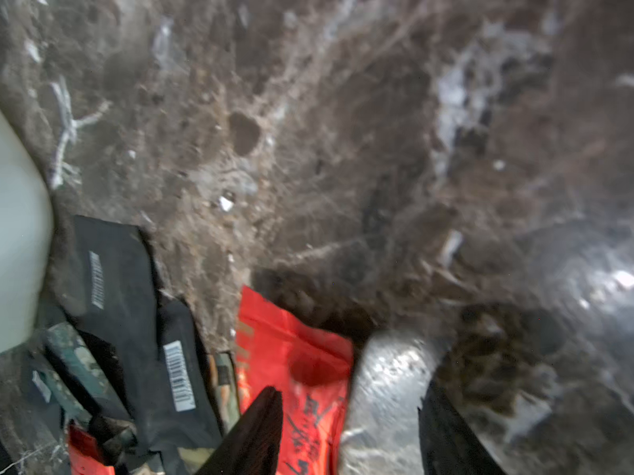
From the hand camera's perspective, the red tea bag at [296, 361] is offset from the gripper centerline by 3 millimeters up.
Measured left/right from the fingertips, the red tea bag at [296, 361] sits 20 millimeters to the left.
Along the gripper's pointing direction, the red tea bag at [296, 361] lies ahead of the fingertips by 11 millimeters.
